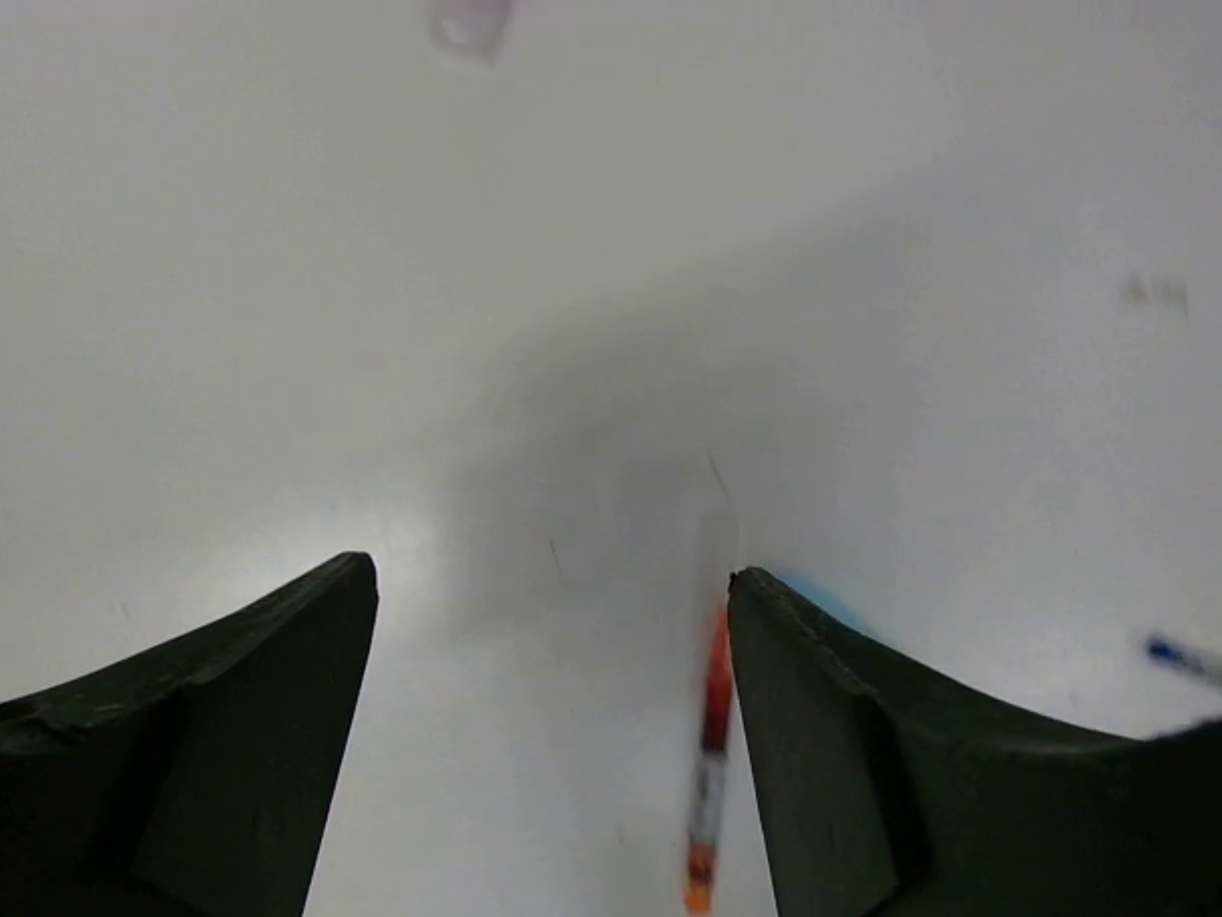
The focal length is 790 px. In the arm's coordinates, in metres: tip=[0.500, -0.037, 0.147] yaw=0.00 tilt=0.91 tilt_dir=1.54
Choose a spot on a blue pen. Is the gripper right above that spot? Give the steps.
Blue pen: pixel (1166, 652)
Going straight down, the gripper lands at: (549, 547)
Error right in the picture ≈ 0.227 m
Error up in the picture ≈ -0.036 m
Picture right, in the arm's axes = (cos(yaw), sin(yaw)) = (cos(0.00), sin(0.00)) = (1.000, 0.000)
Picture up, in the arm's axes = (-sin(yaw), cos(yaw)) = (0.000, 1.000)
Move = error right * picture right + error up * picture up = 0.227 * (1.000, 0.000) + (-0.036) * (0.000, 1.000) = (0.227, -0.036) m
Target = tip + move = (0.500, -0.037) + (0.227, -0.036) = (0.727, -0.073) m
Length of the move = sqrt(0.227^2 + (-0.036)^2) = 0.230 m
Lined up (within 0.02 m)? 0.230 >= 0.02, so no
